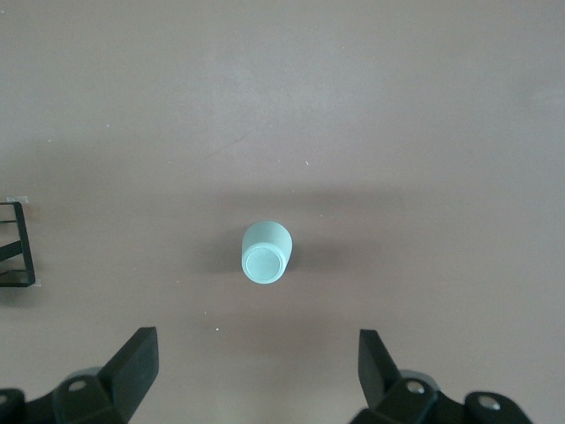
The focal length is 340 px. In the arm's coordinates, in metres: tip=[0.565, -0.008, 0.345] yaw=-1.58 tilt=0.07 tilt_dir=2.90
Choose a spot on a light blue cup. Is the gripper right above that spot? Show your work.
Light blue cup: at (267, 242)
Spot straight below the gripper: (278, 212)
Offset right in the picture ≈ -0.012 m
Offset up in the picture ≈ -0.024 m
Picture right, in the arm's axes = (cos(yaw), sin(yaw)) = (cos(-1.58), sin(-1.58)) = (-0.009, -1.000)
Picture up, in the arm's axes = (-sin(yaw), cos(yaw)) = (1.000, -0.009)
Move = offset right * picture right + offset up * picture up = -0.012 * (-0.009, -1.000) + (-0.024) * (1.000, -0.009) = (-0.024, 0.012) m
Goal = tip + move = (0.565, -0.008) + (-0.024, 0.012) = (0.541, 0.004) m
Length of the move = sqrt((-0.024)^2 + 0.012^2) = 0.027 m
Lined up (within 0.02 m)? 0.027 >= 0.02, so no
